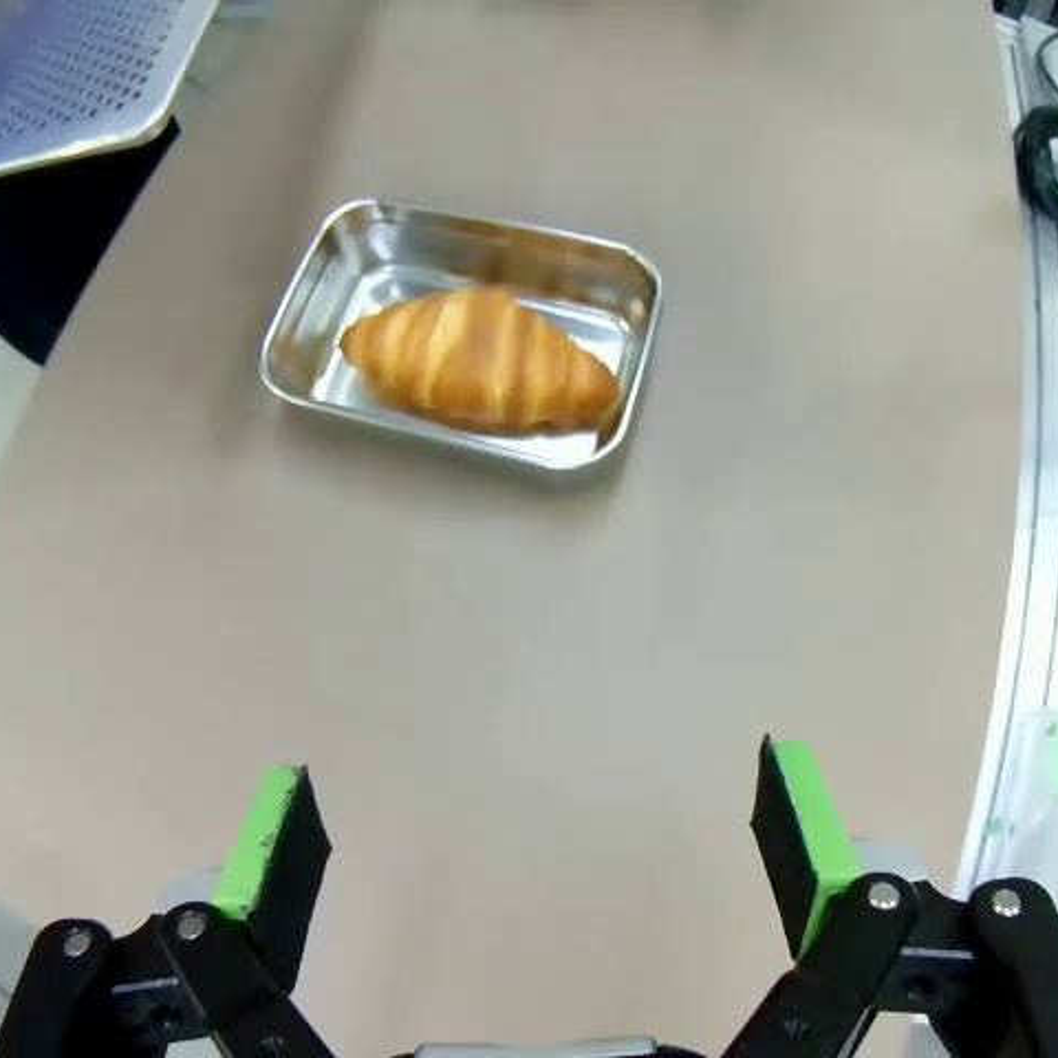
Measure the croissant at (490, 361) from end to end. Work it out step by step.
Actual size: about 13.2 cm
Opposite edges: (349, 361), (600, 361)
Size in pixels = 600 - 349 = 251 px
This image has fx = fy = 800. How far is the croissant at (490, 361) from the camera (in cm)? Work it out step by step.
Distance = focal length * actual size / size in pixels = 800 * 13.2 / 251 = 42.1 cm
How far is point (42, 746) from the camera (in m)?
0.386
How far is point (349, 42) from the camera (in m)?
0.524
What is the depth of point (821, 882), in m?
0.097
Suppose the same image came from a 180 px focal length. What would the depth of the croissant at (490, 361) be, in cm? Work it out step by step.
Distance = focal length * actual size / size in pixels = 180 * 13.2 / 251 = 9.5 cm
